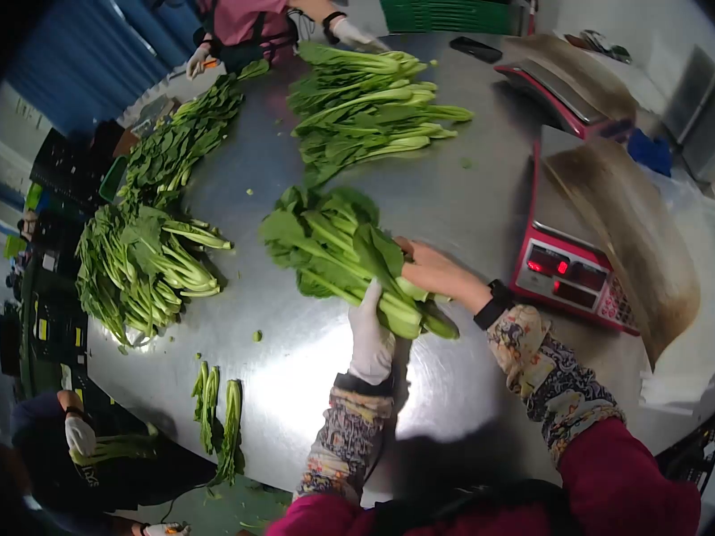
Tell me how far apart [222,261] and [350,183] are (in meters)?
0.344

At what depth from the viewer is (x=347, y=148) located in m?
0.520

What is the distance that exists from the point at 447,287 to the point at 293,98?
501 millimetres

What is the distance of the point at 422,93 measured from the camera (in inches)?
19.65

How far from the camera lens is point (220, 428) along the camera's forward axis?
0.457m

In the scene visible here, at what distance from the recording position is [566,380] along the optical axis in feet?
0.687

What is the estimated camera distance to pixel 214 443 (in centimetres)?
44.9

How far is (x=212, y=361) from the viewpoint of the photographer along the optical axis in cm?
51.7

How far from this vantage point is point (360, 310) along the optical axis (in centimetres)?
36.3

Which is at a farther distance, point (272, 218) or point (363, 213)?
point (363, 213)

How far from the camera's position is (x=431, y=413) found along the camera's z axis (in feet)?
1.216

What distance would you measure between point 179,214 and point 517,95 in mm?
954

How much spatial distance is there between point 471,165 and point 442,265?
0.282m

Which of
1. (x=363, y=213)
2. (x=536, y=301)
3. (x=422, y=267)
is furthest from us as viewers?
(x=363, y=213)

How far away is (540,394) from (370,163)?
52.1 centimetres

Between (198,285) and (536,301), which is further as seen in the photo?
(198,285)

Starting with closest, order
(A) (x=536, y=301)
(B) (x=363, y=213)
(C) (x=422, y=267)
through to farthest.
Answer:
(C) (x=422, y=267), (A) (x=536, y=301), (B) (x=363, y=213)

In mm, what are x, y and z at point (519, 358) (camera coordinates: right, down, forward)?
(174, 98, 247)

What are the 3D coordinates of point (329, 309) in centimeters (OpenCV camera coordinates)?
(-5.0, 7.4, 48.4)

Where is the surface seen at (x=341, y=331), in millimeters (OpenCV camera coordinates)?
(-29, 110, 468)

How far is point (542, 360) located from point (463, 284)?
133 mm

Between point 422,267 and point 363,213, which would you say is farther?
point 363,213

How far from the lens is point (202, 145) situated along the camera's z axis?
70.9 centimetres
